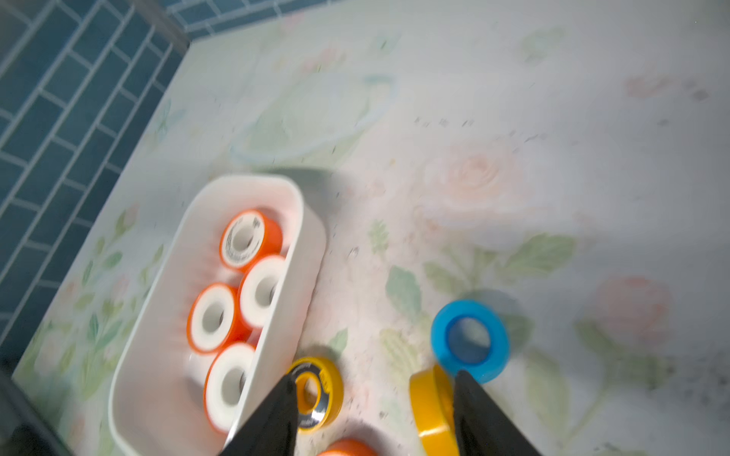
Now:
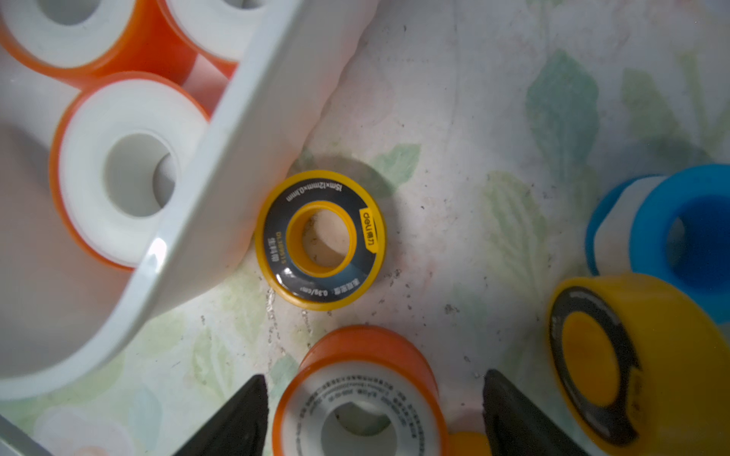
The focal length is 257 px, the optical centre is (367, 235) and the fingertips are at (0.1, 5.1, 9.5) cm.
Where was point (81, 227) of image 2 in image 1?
[212, 418]
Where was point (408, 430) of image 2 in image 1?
out of view
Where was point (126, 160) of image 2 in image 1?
[229, 380]
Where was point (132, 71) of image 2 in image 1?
[232, 343]
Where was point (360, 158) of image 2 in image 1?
[323, 343]
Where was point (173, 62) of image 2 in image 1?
[244, 331]
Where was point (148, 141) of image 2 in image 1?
[236, 370]
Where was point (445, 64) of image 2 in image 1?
[349, 288]
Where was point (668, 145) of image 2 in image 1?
[455, 287]
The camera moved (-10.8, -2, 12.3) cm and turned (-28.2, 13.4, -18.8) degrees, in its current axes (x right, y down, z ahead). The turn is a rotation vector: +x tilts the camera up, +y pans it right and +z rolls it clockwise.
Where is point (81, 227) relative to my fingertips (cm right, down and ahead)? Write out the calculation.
Same point in image 1: (212, 418)
Lens distortion: small, but non-square pixels can throw off triangulation
Depth ~ 10.0 cm
Right of the camera = (x - centre x) * depth / focal length = (81 - 367) * 10.0 / 257 = -11.1 cm
Down from the camera = (y - centre y) * depth / focal length = (227 - 235) * 10.0 / 257 = -0.3 cm
Offset = (right, down, depth) - fingertips = (-11.1, -0.3, 10.0) - (0.1, 5.1, 9.5) = (-11.2, -5.4, 0.5) cm
Between the fingers? no
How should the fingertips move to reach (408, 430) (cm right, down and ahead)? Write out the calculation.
Same point in image 1: out of view, so can't triangulate
Depth ~ 9.8 cm
Right of the camera ~ 1.5 cm
Down from the camera ~ 6.9 cm
Offset = (right, down, depth) - fingertips = (1.5, 6.9, 9.8) - (0.1, 5.1, 9.5) = (1.4, 1.8, 0.3) cm
Between the fingers? maybe
